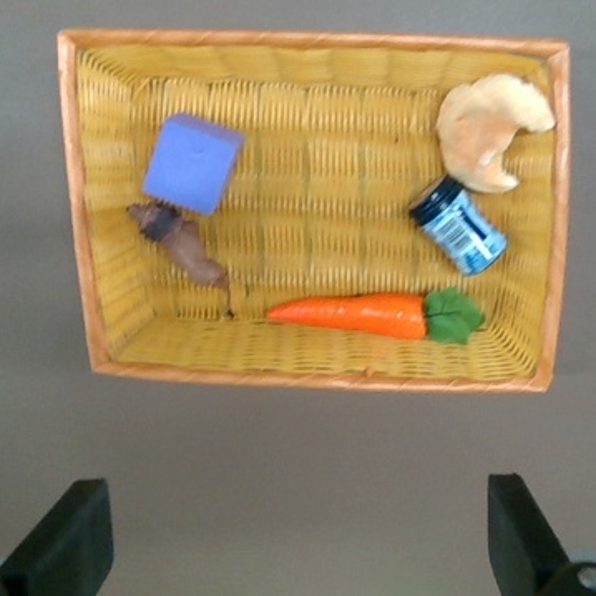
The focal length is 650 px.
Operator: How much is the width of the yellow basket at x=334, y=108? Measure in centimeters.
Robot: 39 cm
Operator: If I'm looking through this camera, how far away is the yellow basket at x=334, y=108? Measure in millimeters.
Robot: 555 mm
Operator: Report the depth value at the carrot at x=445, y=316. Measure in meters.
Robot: 0.55 m
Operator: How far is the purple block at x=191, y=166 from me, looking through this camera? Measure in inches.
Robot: 20 in
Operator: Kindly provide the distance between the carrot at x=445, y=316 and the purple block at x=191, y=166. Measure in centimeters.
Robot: 25 cm
